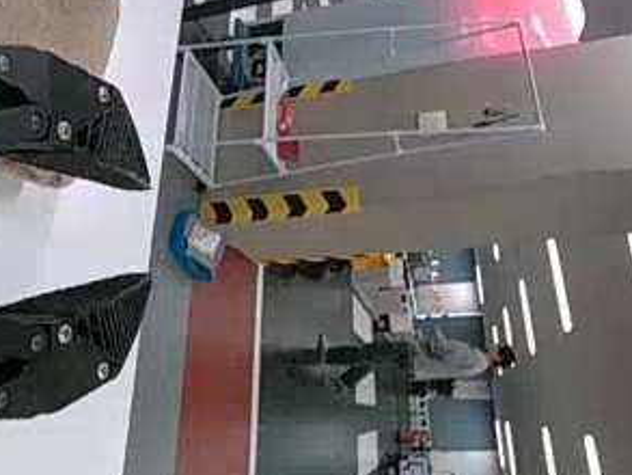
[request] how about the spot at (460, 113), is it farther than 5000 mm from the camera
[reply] No.
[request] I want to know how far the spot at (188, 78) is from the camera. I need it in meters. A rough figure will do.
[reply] 2.19 m.
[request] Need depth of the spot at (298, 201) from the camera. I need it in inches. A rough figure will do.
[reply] 88 in.
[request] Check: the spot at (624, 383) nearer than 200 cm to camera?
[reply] No.
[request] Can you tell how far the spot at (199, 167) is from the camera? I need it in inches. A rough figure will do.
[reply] 87 in.
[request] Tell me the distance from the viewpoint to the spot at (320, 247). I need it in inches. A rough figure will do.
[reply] 106 in.
